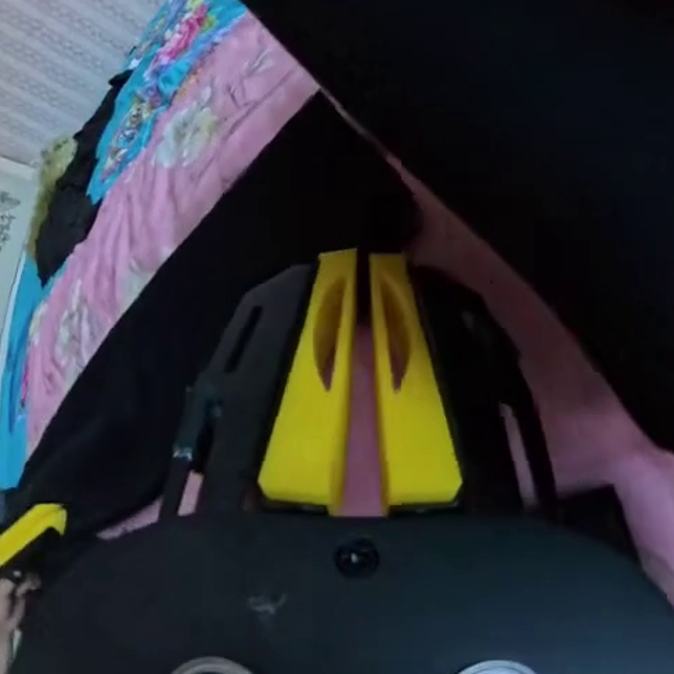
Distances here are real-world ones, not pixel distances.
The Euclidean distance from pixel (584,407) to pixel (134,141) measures 0.93 m.
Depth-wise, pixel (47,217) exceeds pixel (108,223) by 0.49 m.
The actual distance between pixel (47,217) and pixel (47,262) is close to 0.22 m.
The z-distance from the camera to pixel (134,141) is 0.72 m.
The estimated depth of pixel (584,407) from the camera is 0.14 m.
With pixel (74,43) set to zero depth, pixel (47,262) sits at -0.24 m.
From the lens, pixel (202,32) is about 0.65 m away.
